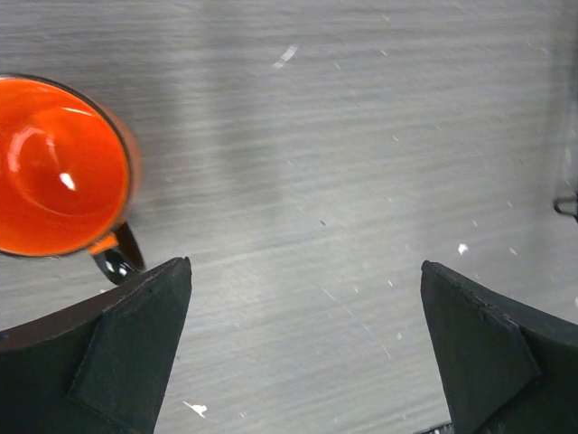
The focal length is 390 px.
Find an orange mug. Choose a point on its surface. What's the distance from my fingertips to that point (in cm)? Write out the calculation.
Where the fingertips would meet: pixel (304, 266), depth ≈ 14.9 cm
Orange mug: pixel (36, 162), depth ≈ 25.2 cm
Ahead = object depth - fingertip depth = 25.2 - 14.9 = 10.3 cm
Right of the fingertips ≈ -17.7 cm
Down from the fingertips ≈ -5.5 cm
Total distance = sqrt(ahead^2 + right^2 + down^2) = sqrt(10.3^2 + (-17.7)^2 + (-5.5)^2) = 21.2 cm
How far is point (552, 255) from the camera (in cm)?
42.0
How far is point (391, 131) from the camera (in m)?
0.334
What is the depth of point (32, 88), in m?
0.187
